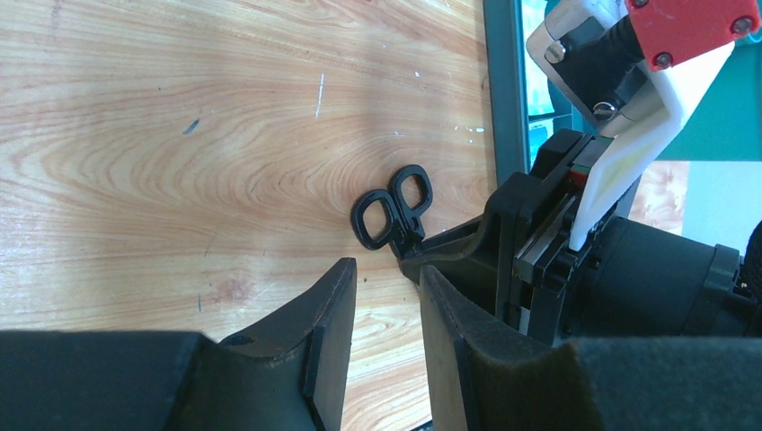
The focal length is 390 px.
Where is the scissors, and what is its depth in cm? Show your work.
Pixel: (403, 233)
Edge pixels: (379, 188), (418, 243)
Span in the image = sqrt((418 - 379)**2 + (243 - 188)**2) = 67 px
Real span ~ 4.3 cm
Distance = focal length * real span / span in the image = 390 * 4.3 / 67 = 25.0 cm
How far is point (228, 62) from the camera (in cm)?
16.7
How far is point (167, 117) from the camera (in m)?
0.154
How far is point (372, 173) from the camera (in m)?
0.223
